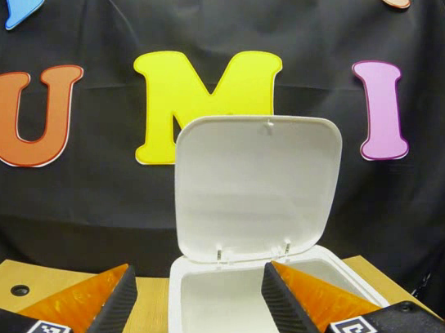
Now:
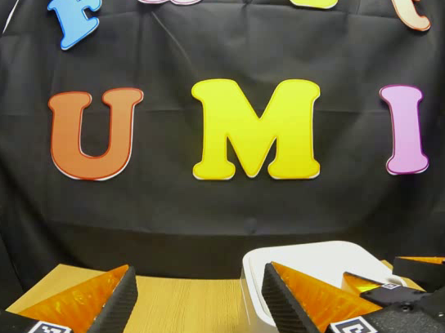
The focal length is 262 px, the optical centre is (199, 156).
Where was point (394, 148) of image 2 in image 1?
[369, 131]
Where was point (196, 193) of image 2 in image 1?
[139, 179]
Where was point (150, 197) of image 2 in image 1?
[89, 186]
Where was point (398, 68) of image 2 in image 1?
[374, 45]
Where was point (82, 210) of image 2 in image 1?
[21, 201]
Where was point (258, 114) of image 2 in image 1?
[210, 89]
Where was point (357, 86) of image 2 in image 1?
[325, 60]
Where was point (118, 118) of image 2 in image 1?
[55, 98]
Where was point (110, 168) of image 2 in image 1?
[47, 153]
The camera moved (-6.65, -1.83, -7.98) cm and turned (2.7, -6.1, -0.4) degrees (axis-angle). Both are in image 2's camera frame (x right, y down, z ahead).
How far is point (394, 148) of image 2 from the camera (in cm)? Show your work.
In image 1: (369, 131)
Lens distortion: too large to triangulate
Estimated depth ≈ 58.1 cm
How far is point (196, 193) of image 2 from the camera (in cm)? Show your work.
In image 1: (139, 179)
Lens distortion: too large to triangulate
Estimated depth ≈ 66.2 cm
